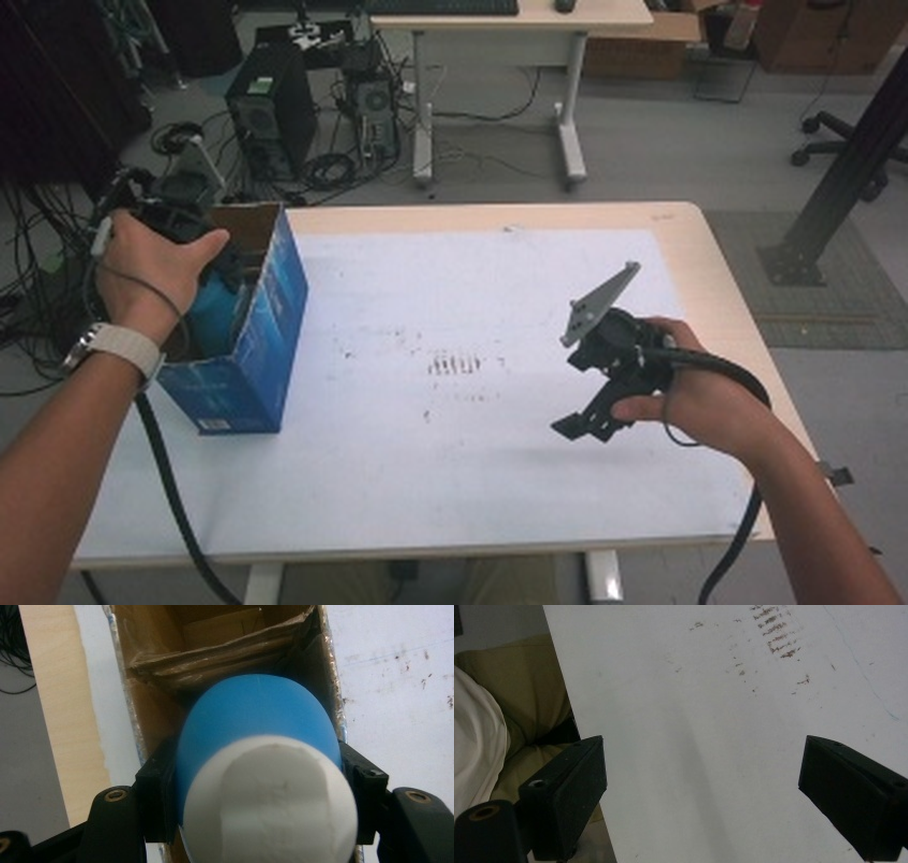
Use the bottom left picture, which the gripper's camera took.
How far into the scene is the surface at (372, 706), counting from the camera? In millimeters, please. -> 269
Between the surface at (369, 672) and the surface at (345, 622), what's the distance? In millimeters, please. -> 63
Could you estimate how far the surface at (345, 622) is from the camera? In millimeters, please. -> 268
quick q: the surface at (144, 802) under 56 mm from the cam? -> no
